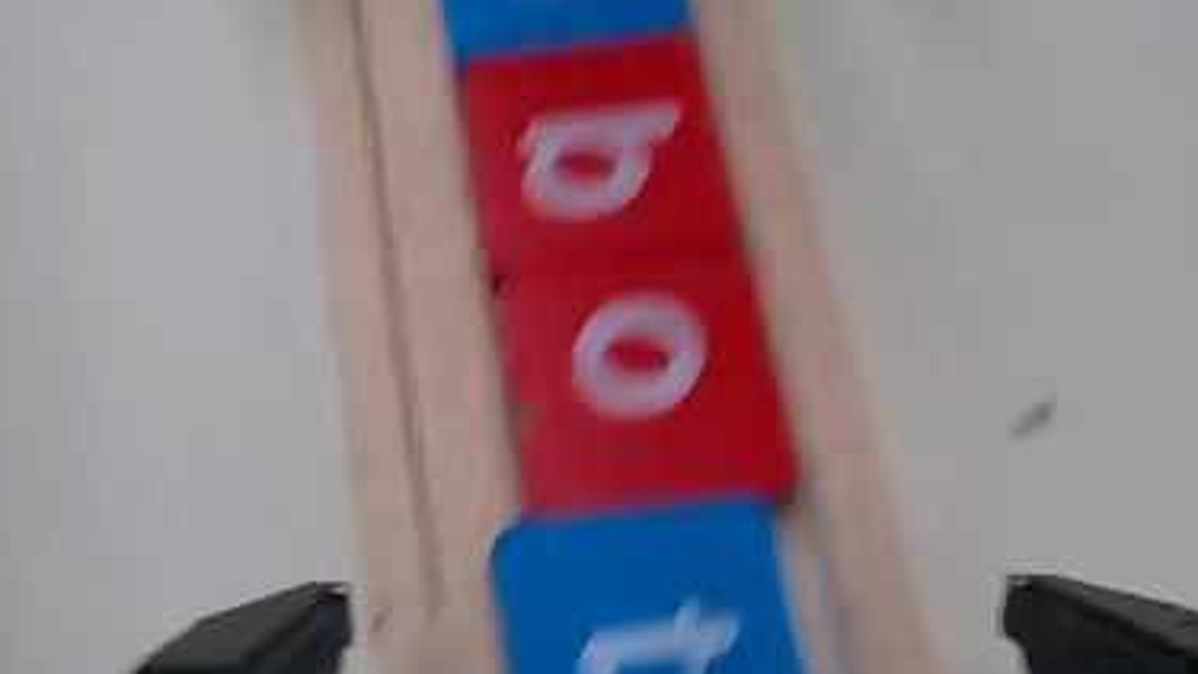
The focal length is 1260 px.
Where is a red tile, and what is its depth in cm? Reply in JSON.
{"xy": [595, 145], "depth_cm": 15.3}
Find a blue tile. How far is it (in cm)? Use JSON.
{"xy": [646, 624], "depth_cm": 13.5}
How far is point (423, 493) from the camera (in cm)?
14.7
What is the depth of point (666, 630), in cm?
13.5
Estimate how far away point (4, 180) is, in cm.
16.2
